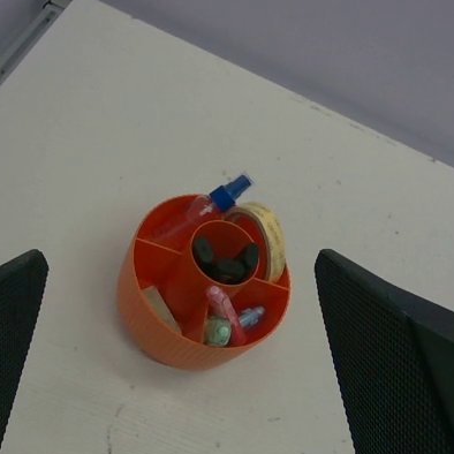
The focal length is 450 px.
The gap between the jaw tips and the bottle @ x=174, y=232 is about 27 centimeters.
